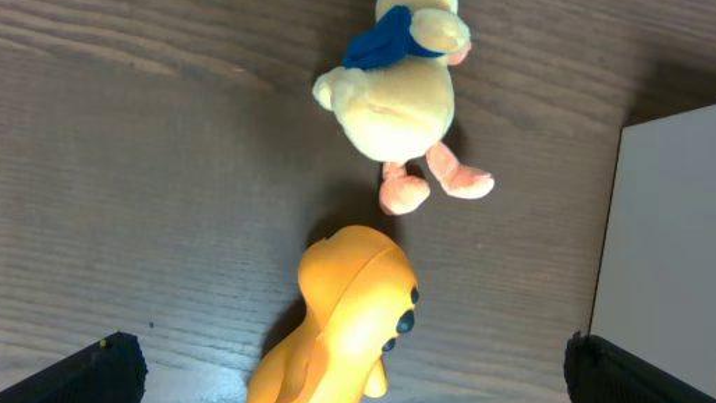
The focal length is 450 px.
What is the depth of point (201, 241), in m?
0.28
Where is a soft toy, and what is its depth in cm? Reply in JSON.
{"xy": [385, 92], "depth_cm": 23.5}
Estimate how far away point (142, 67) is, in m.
0.28
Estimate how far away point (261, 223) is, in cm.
28.6
